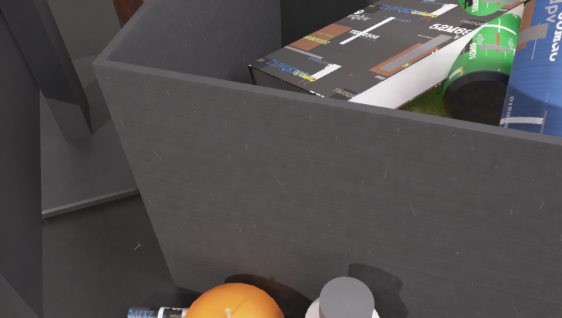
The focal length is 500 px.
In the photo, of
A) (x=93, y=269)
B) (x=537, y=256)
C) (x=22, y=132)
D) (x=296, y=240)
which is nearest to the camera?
(x=537, y=256)

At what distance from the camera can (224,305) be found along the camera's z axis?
0.320m

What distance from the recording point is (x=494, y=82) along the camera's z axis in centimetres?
32.4

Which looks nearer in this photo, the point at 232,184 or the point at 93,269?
the point at 232,184

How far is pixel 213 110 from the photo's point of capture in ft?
0.783

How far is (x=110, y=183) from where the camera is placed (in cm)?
46.1

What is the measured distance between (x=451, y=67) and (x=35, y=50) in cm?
33.2

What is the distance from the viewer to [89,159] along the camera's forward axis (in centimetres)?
48.2

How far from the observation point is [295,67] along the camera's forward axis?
0.371 metres

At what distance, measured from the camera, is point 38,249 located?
33.3cm

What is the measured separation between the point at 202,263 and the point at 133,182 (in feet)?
0.458

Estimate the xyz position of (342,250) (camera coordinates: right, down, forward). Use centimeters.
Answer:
(3.6, 5.4, 29.6)

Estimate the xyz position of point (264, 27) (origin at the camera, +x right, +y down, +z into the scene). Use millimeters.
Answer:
(-16, -128, 489)

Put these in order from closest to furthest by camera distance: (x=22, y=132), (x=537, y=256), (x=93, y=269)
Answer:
(x=537, y=256) → (x=22, y=132) → (x=93, y=269)

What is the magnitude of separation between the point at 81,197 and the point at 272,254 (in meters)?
0.218

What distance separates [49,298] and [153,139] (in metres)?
0.211

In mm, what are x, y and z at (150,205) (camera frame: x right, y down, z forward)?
(-83, 30, 321)

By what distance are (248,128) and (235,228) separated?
0.301ft

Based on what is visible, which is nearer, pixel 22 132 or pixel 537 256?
pixel 537 256

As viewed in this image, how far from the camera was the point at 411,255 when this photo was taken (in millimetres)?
280

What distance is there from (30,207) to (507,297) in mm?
305

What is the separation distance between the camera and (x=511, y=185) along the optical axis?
220mm
